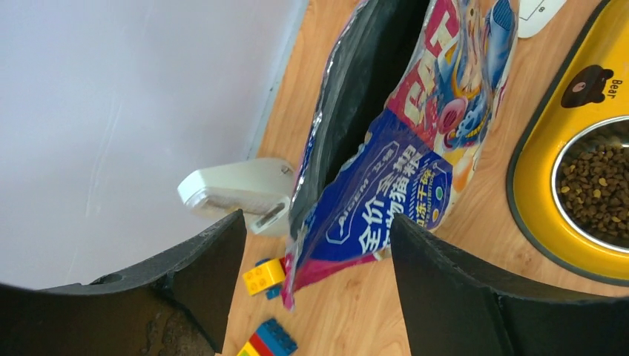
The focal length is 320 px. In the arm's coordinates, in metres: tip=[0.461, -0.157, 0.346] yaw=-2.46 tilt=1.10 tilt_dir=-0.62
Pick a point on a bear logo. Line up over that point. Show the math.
Bear logo: pixel (584, 93)
Where the gripper would land: (372, 221)
Gap right in the image ~ 0.172 m
Gap up in the image ~ 0.141 m
Image right, in the arm's axes = (cos(yaw), sin(yaw)) = (cos(-2.46), sin(-2.46)) = (-0.777, -0.630)
Image up, in the arm's axes = (-sin(yaw), cos(yaw)) = (0.630, -0.777)
Move = gap right * image right + gap up * image up = 0.172 * (-0.777, -0.630) + 0.141 * (0.630, -0.777) = (-0.045, -0.218) m
Target = tip + move = (0.461, -0.157) + (-0.045, -0.218) = (0.416, -0.375) m
Length of the move = sqrt((-0.045)**2 + (-0.218)**2) = 0.223 m
Already lined up (within 0.02 m)? 0.223 >= 0.02, so no
